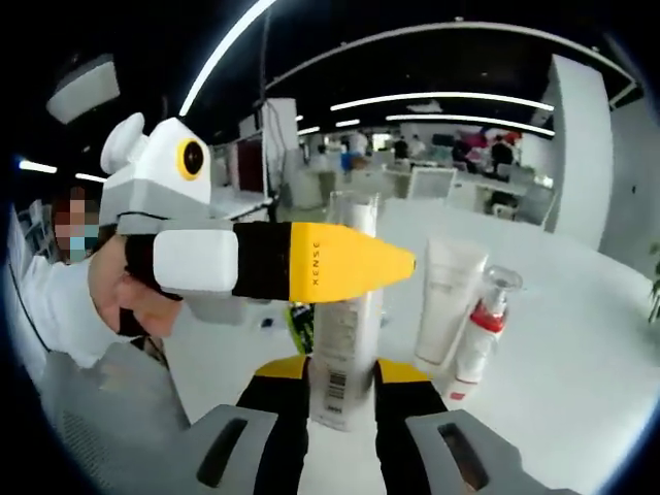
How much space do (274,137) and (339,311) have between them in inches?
170.82

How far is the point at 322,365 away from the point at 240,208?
668 millimetres

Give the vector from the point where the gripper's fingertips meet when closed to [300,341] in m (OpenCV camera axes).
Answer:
(-0.079, 0.075, 0.192)

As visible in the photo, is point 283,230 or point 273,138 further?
point 273,138

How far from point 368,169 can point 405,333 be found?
2624 millimetres

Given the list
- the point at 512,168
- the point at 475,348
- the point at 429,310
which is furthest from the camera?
the point at 512,168

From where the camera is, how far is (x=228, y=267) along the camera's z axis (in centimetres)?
6.1

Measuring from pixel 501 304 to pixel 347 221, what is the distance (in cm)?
16.4

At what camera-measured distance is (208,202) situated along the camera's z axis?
12.8cm

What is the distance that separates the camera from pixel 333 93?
351.0cm

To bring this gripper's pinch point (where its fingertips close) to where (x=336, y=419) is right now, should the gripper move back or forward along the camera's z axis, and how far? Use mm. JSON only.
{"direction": "back", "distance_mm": 35}

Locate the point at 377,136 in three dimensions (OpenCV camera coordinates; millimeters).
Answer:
(627, -2241, 3561)

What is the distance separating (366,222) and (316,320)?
52 mm

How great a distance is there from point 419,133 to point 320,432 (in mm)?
4271

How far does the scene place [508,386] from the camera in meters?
0.20

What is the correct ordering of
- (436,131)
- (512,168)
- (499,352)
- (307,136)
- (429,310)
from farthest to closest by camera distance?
(307,136)
(436,131)
(512,168)
(499,352)
(429,310)

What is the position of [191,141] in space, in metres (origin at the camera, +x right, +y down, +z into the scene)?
(-0.091, -0.069, 0.093)

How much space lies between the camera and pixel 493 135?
9.151 ft

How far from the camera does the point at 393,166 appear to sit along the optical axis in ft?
8.66

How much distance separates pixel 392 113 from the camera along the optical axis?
11.208 feet

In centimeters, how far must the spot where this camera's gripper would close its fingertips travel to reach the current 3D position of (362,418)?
4.5

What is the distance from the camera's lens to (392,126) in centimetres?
353.0

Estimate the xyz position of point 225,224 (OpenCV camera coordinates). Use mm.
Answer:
(-39, -11, 64)

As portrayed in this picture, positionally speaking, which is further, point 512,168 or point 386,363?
point 512,168

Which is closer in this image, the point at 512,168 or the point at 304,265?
the point at 304,265

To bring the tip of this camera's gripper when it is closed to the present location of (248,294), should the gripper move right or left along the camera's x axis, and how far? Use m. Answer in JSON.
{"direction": "left", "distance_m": 0.043}

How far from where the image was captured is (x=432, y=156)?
10.815 feet
